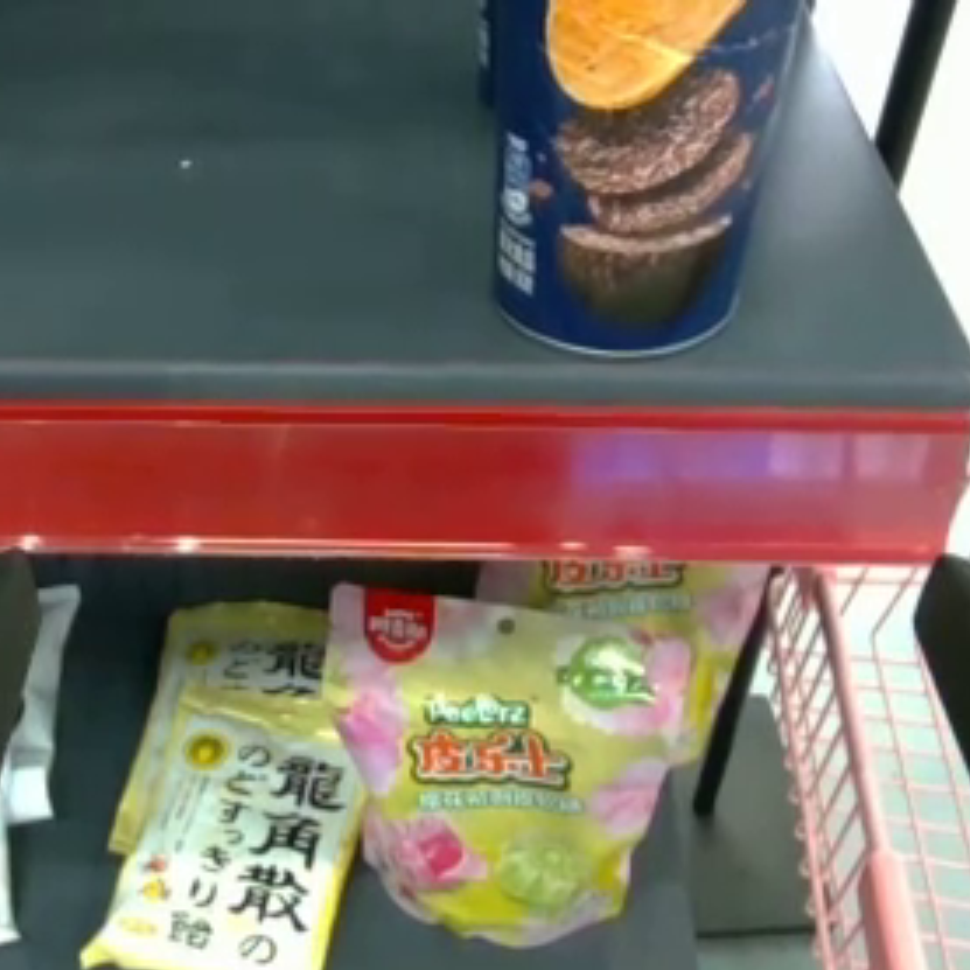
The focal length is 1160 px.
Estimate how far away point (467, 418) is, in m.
0.29
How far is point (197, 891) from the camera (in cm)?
62.9
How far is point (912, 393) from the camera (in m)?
0.28
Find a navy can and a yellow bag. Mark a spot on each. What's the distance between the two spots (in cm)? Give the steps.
Navy can: pixel (635, 82), depth ≈ 24.2 cm
Yellow bag: pixel (236, 870), depth ≈ 63.8 cm
Gap across the image ≈ 28.0 cm
Depth gap = 63.8 - 24.2 = 39.6 cm
Straight-line distance = √(gap across the image² + depth gap²) = √(28.0² + 39.6²) = 48.5 cm
